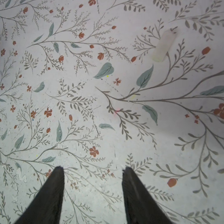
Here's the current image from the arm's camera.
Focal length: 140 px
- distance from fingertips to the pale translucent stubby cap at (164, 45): 17cm
